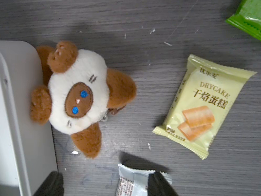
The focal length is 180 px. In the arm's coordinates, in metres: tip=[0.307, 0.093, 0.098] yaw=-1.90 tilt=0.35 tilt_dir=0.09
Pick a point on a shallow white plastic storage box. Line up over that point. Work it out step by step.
Shallow white plastic storage box: at (26, 95)
Spot straight below the gripper: (124, 118)
Gap right in the image ≈ -0.081 m
Gap up in the image ≈ 0.028 m
Image right, in the arm's axes = (cos(yaw), sin(yaw)) = (cos(-1.90), sin(-1.90)) = (-0.323, -0.946)
Image up, in the arm's axes = (-sin(yaw), cos(yaw)) = (0.946, -0.323)
Move = gap right × image right + gap up × image up = -0.081 × (-0.323, -0.946) + 0.028 × (0.946, -0.323) = (0.053, 0.068) m
New position = tip + move = (0.307, 0.093) + (0.053, 0.068) = (0.360, 0.161) m
Distance to move = √(0.053² + 0.068²) = 0.086 m
Lined up before the move (within 0.02 m)? 0.086 ≥ 0.02, so no
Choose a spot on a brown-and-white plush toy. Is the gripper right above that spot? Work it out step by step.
Brown-and-white plush toy: at (81, 89)
Spot straight below the gripper: (124, 118)
Gap right in the image ≈ -0.033 m
Gap up in the image ≈ 0.035 m
Image right, in the arm's axes = (cos(yaw), sin(yaw)) = (cos(-1.90), sin(-1.90)) = (-0.323, -0.946)
Image up, in the arm's axes = (-sin(yaw), cos(yaw)) = (0.946, -0.323)
Move = gap right × image right + gap up × image up = -0.033 × (-0.323, -0.946) + 0.035 × (0.946, -0.323) = (0.044, 0.020) m
New position = tip + move = (0.307, 0.093) + (0.044, 0.020) = (0.351, 0.113) m
Distance to move = √(0.044² + 0.020²) = 0.048 m
Lined up (within 0.02 m)? 0.048 ≥ 0.02, so no
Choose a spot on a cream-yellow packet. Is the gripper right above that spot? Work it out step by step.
Cream-yellow packet: at (205, 106)
Spot straight below the gripper: (124, 118)
Gap right in the image ≈ 0.073 m
Gap up in the image ≈ 0.020 m
Image right, in the arm's axes = (cos(yaw), sin(yaw)) = (cos(-1.90), sin(-1.90)) = (-0.323, -0.946)
Image up, in the arm's axes = (-sin(yaw), cos(yaw)) = (0.946, -0.323)
Move = gap right × image right + gap up × image up = 0.073 × (-0.323, -0.946) + 0.020 × (0.946, -0.323) = (-0.005, -0.076) m
New position = tip + move = (0.307, 0.093) + (-0.005, -0.076) = (0.302, 0.017) m
Distance to move = √((-0.005)² + (-0.076)²) = 0.076 m
Lined up (within 0.02 m)? 0.076 ≥ 0.02, so no
